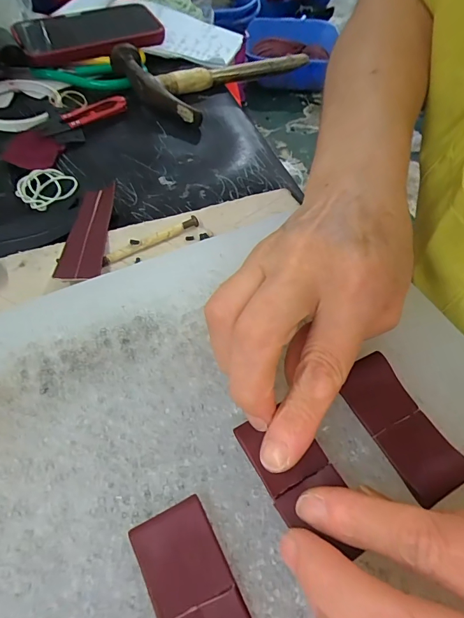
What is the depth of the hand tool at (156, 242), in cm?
25.0
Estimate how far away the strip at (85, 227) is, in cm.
27.5
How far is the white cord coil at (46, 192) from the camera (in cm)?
31.5
